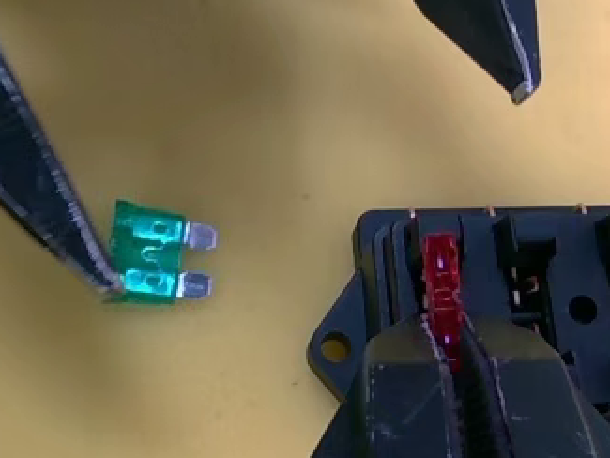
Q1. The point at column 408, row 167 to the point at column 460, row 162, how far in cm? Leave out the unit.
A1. 1.1

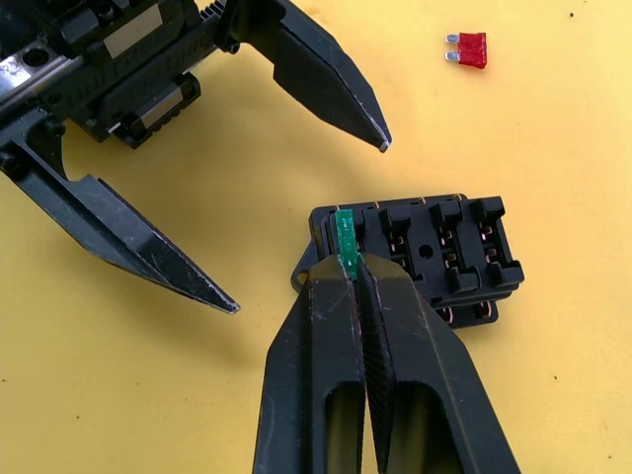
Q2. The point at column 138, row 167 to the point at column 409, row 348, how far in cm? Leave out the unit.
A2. 13.0

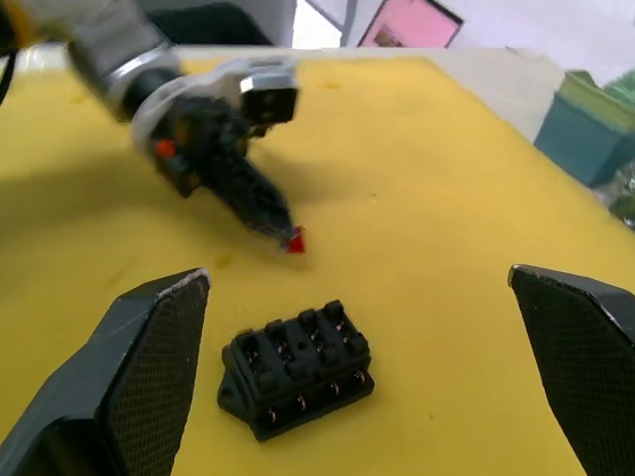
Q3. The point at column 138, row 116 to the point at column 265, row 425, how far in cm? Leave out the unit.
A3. 20.4

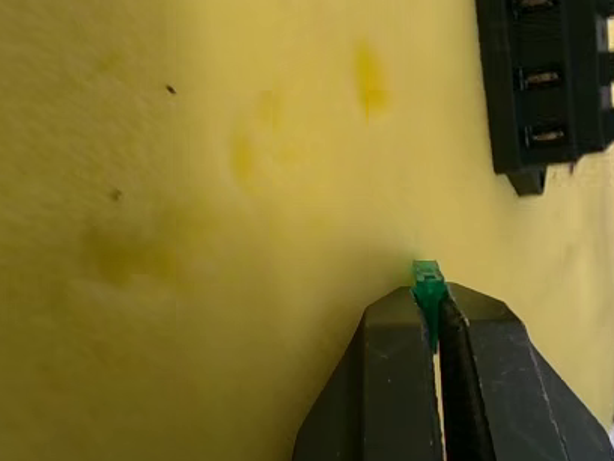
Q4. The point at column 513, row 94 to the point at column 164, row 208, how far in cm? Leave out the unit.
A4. 11.6

